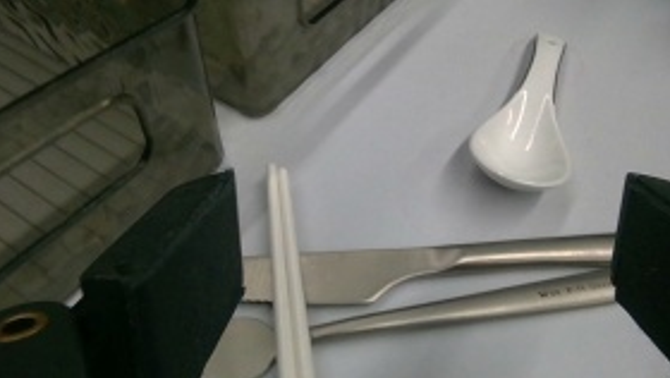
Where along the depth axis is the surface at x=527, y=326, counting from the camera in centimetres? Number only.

18.1

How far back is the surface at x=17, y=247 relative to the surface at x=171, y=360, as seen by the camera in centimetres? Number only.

12.8

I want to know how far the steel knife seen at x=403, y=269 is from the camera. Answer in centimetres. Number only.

19.4

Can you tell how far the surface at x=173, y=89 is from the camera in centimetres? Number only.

18.4

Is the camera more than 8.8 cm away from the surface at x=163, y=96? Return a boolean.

True

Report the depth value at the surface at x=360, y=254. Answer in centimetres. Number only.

19.8

